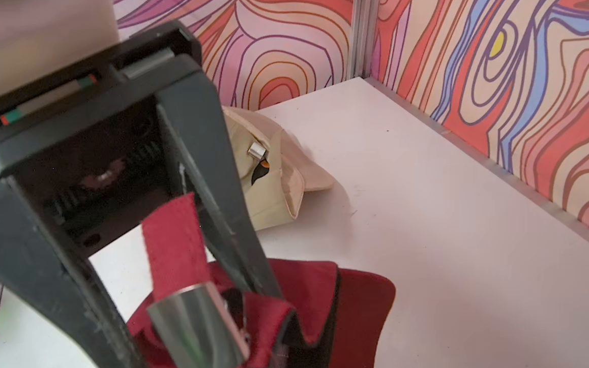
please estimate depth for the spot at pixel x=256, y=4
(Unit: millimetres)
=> I'd say 633 millimetres.
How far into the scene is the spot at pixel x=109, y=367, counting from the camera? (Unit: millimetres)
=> That's 85 millimetres.
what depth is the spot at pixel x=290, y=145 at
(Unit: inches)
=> I'd say 21.9 inches.
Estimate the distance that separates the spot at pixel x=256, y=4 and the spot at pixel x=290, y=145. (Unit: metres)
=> About 0.267 metres apart.
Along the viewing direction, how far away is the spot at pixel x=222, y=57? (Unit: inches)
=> The depth is 25.8 inches.
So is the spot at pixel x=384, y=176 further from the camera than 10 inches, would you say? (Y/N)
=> Y
